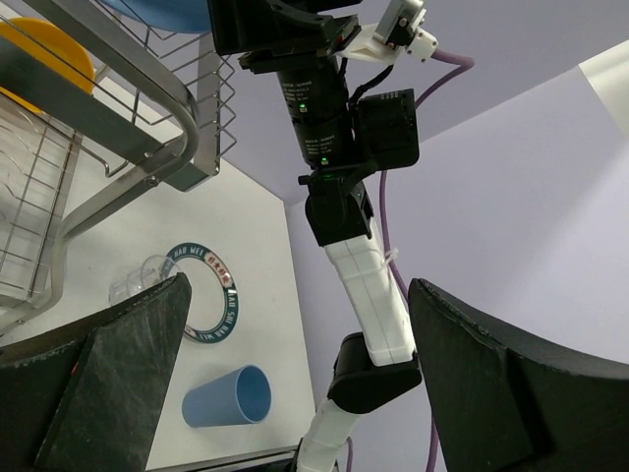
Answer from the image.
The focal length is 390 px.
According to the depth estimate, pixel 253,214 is 41 inches from the camera.
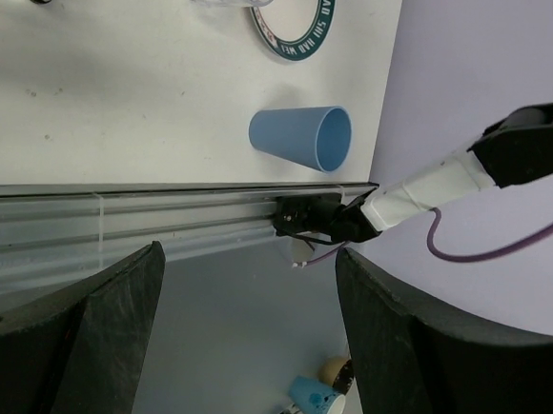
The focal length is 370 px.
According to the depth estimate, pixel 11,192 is 13 inches from the camera.
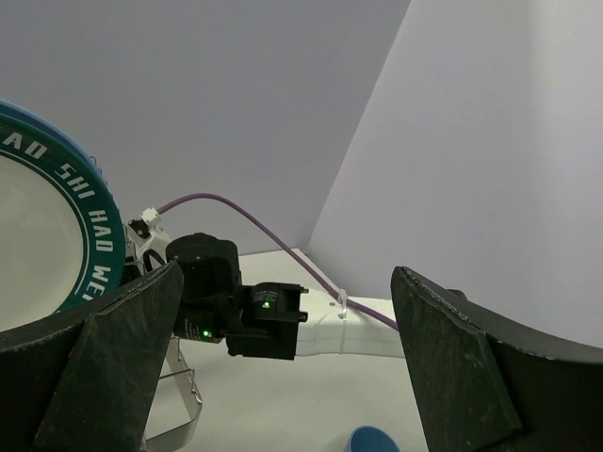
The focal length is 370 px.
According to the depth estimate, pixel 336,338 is 16 inches from the camera.
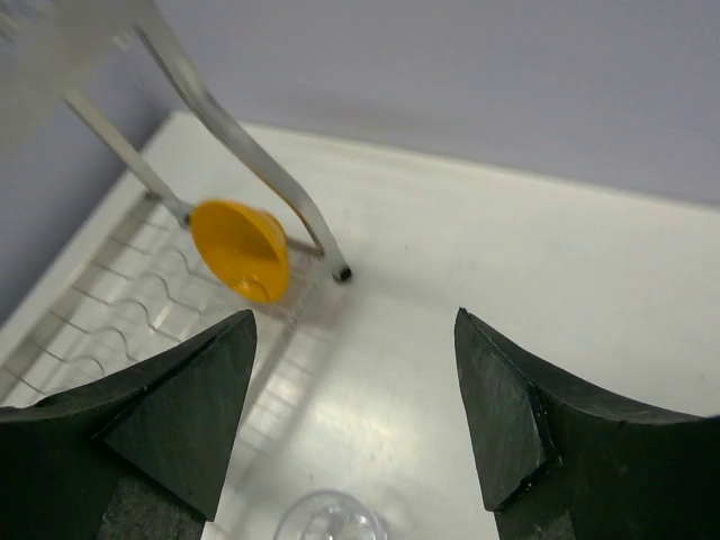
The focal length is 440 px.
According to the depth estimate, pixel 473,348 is 5 inches from the camera.
